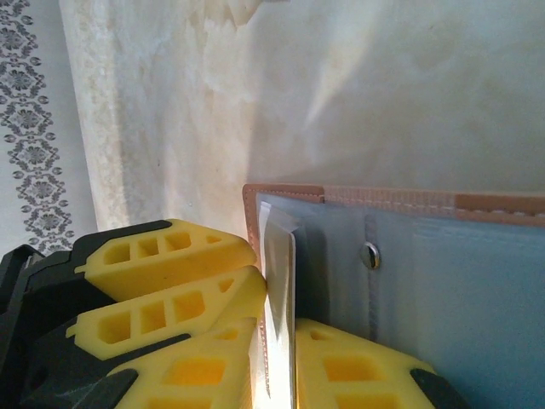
In three-dimensional space, how far apart are point <221, 182> and point <333, 193>, in meters? A rough figure will do.
About 0.08 meters, straight-line.
Compare point <333, 193> with point <523, 236>: which one is closer to the camera?
Point <523, 236>, I think.
Looking at this photo, would you say point <396, 81> is nearer to the camera than point <539, 179>?
no
Depth to point <216, 367>, please. Use meters. A rough figure will do.
It's 0.07 meters away.
How far from the camera would you say point <457, 311> is, in meters? A rough figure will do.
I'd estimate 0.07 meters.
What's the depth to point <221, 182>, in meters? A rough figure will do.
Roughly 0.17 meters.
Report the point-to-point distance between point <216, 367> and point <523, 236>. Use meters. A rough figure will do.
0.07 meters or so.
How far does point <396, 81> sit from point <539, 179>, in meters? A rough figure will do.
The distance is about 0.04 meters.
